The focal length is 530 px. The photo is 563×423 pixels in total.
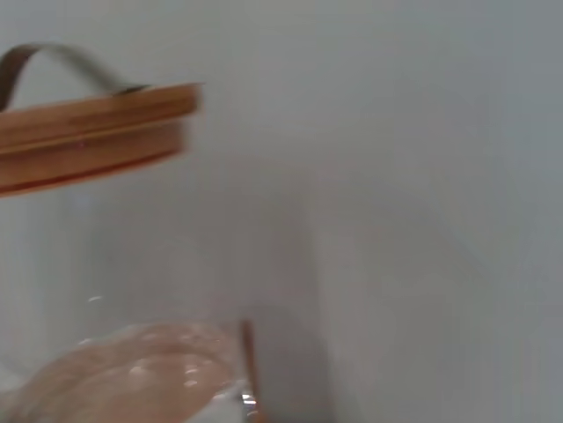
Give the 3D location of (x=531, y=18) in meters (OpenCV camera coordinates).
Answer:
(0.143, -0.114, 0.316)

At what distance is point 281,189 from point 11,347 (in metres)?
0.421

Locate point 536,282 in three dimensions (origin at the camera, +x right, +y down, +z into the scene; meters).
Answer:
(0.164, 0.046, 0.354)

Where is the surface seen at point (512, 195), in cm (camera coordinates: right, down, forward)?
(14.4, -1.1, 34.5)

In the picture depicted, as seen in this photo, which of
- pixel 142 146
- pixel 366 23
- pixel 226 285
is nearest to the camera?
pixel 142 146

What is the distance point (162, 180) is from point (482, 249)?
0.247 metres

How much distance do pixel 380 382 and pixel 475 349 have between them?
0.079 meters

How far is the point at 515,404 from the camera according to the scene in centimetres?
37.7

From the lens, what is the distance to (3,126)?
0.690ft

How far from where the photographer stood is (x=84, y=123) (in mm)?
231

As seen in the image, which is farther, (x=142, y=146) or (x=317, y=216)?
(x=317, y=216)

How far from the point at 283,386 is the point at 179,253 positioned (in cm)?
14.3

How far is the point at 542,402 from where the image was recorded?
36.9 centimetres

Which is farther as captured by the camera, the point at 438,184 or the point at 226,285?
the point at 226,285

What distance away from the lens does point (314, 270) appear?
1.312 feet

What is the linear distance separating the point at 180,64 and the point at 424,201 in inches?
7.92

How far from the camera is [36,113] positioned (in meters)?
0.214

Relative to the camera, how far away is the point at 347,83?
1.175 feet

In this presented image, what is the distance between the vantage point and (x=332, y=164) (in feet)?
1.229

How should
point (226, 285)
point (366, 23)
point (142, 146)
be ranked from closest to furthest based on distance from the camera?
point (142, 146), point (366, 23), point (226, 285)

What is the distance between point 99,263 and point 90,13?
0.237m

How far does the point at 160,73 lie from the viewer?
1.313ft
